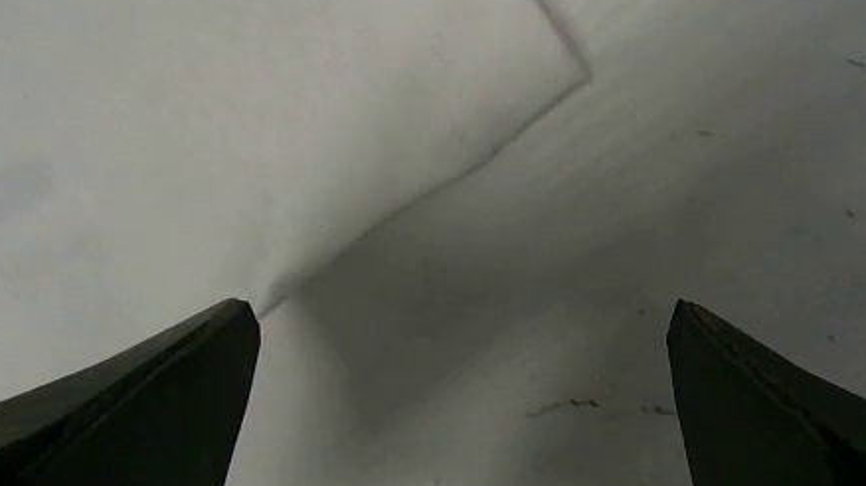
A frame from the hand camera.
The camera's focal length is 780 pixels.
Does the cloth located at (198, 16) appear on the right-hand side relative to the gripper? no
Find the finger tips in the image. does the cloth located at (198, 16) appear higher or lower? Higher.
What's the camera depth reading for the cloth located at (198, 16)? Roughly 0.146 metres.
